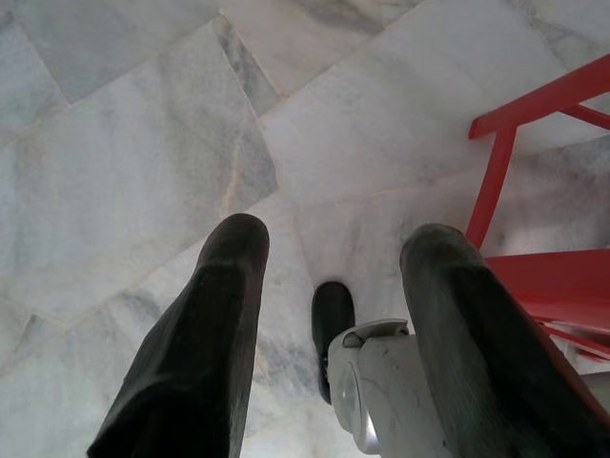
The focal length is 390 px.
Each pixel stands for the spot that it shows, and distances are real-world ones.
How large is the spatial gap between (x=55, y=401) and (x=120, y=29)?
0.673 m

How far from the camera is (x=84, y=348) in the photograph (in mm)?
667

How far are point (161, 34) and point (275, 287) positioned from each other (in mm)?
504

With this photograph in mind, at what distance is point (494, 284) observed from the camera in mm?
73

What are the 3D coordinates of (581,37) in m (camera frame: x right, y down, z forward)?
(0.504, -0.348, 0.699)

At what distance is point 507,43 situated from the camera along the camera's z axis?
0.697 m

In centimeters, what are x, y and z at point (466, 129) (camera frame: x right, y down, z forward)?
(28.4, -17.5, 68.0)

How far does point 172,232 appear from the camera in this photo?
67.5cm

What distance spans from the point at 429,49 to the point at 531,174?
288 millimetres

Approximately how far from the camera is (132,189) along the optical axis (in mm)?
682

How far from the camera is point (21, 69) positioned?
2.316ft

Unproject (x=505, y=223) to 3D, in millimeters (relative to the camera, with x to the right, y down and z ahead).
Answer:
(346, -7, 667)

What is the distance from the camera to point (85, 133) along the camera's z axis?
693mm

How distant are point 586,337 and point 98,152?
2.883 feet

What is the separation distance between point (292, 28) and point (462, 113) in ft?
1.128

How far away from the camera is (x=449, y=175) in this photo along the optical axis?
2.208ft

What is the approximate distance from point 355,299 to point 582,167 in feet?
1.524

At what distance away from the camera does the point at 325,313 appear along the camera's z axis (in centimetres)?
62.3
